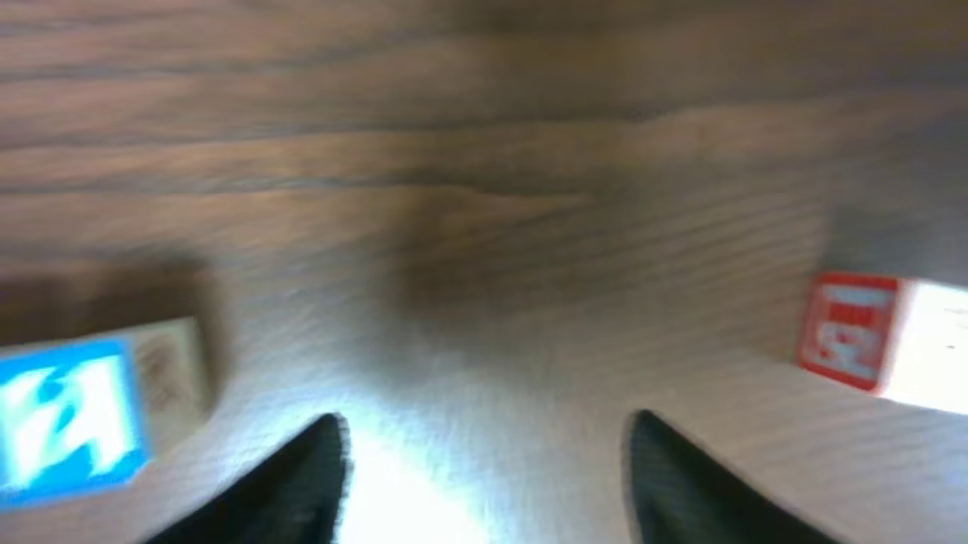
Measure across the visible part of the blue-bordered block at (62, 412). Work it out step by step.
True size ~ 3.1 cm
Opposite edges: (50, 349), (79, 495)
Size in pixels = sqrt((79 - 50)**2 + (495 - 349)**2) = 149 px
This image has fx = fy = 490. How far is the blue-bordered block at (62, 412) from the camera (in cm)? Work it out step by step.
Distance from the camera = focal length * true size / size in pixels = 490 * 3.1 / 149 = 10.2 cm
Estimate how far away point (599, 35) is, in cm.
13.8
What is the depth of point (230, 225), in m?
0.133
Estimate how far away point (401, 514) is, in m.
0.139
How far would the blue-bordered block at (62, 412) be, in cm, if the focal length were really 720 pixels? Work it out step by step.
Distance from the camera = focal length * true size / size in pixels = 720 * 3.1 / 149 = 15.0 cm
